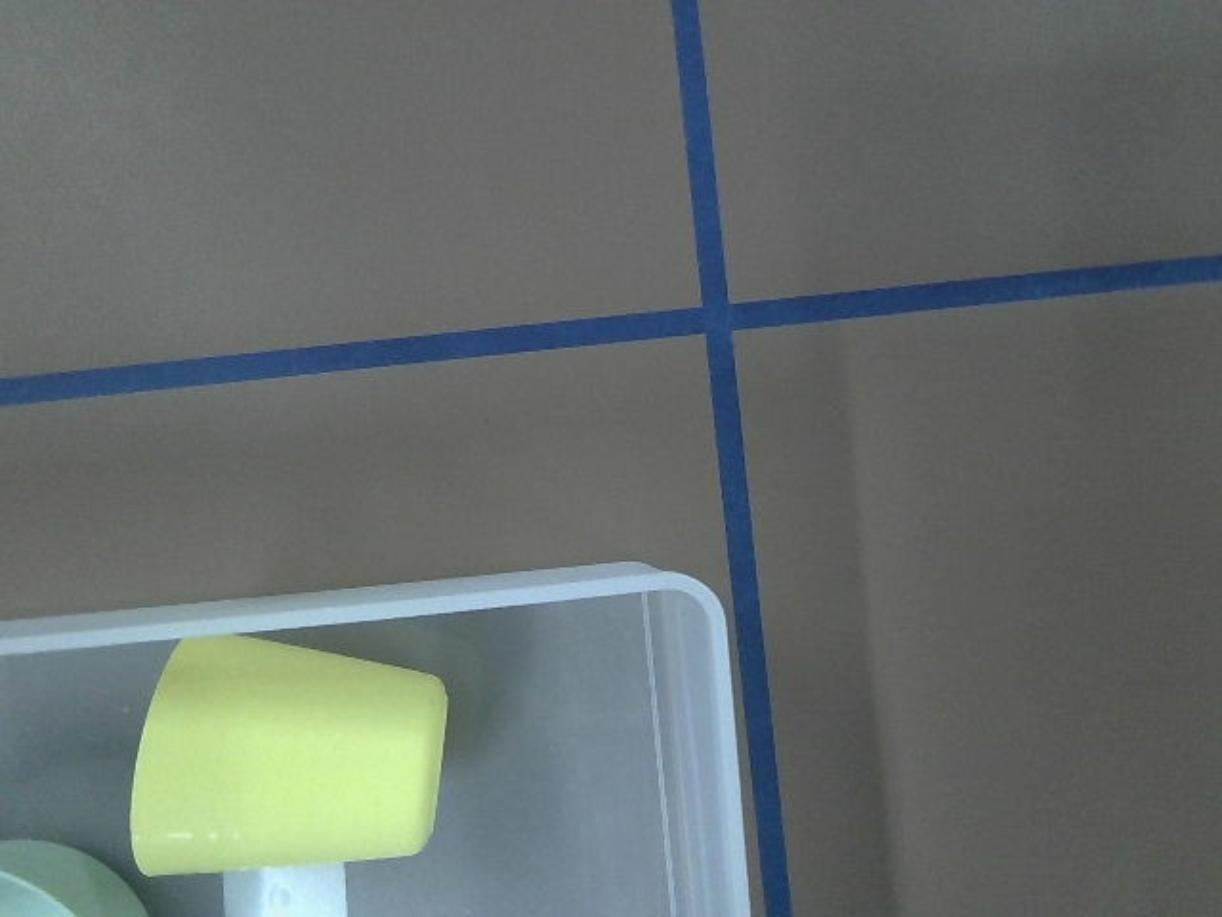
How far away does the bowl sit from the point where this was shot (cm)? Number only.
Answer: 30
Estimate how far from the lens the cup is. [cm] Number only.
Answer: 27
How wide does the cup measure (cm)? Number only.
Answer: 9
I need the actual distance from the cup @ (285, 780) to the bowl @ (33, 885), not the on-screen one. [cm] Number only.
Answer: 12
